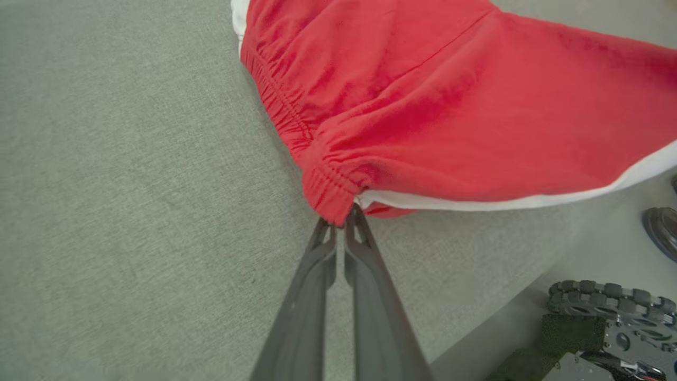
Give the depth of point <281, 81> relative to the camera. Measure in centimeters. It's roughly 16.2 cm from the lens.
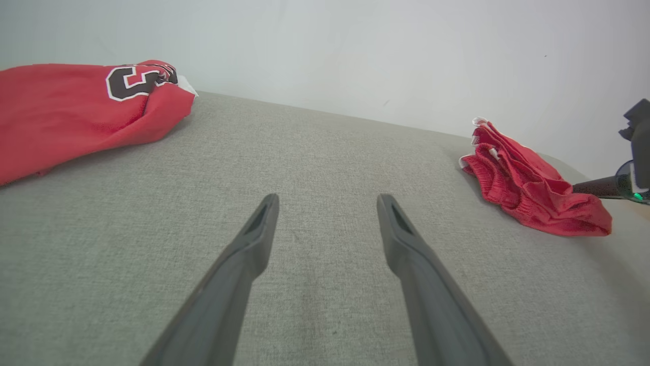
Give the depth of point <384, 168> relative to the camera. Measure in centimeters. It's roughly 28.3 cm from the lens.
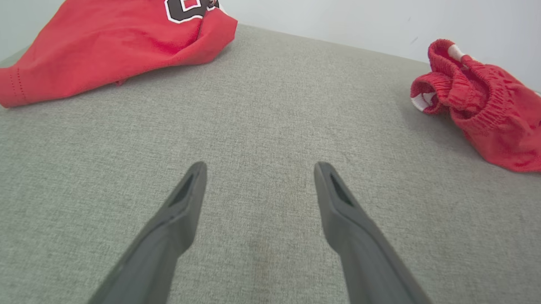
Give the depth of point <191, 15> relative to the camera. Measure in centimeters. It's roughly 26.0 cm from the lens.
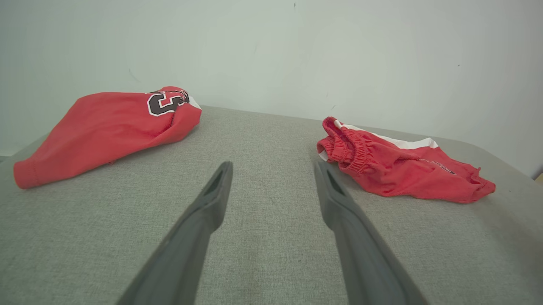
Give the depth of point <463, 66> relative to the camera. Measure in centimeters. It's roughly 61.8 cm from the lens.
